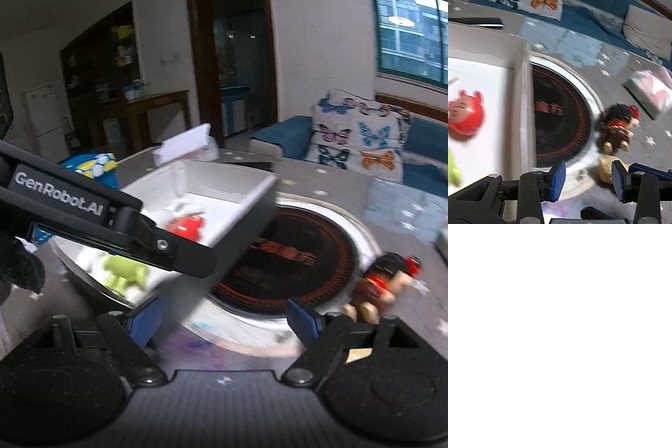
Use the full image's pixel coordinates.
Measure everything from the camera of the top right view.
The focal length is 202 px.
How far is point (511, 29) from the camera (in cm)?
44.8
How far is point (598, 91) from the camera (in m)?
0.450
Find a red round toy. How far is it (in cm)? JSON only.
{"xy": [464, 116], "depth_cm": 19.9}
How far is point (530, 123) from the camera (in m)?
0.215
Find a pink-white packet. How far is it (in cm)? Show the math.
Location: (653, 90)
Endpoints: (638, 70), (670, 108)
Size in the image = √((670 − 638)² + (108 − 70)²) = 50 px
Real size ≈ 12.4 cm
Depth = focal length × real size / size in the image = 202 × 12.4 / 50 = 50.1 cm
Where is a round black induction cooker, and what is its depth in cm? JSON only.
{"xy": [561, 117], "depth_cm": 34.9}
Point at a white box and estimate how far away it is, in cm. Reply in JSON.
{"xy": [521, 77], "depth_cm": 26.1}
